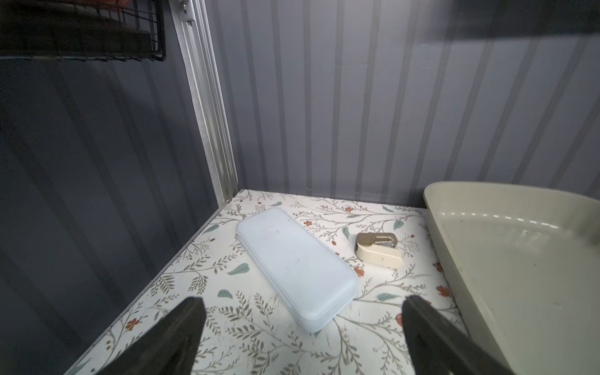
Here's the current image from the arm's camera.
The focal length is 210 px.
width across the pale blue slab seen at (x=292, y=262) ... 0.090 metres
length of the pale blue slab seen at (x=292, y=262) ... 0.196 metres
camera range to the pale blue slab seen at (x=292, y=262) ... 0.282 metres
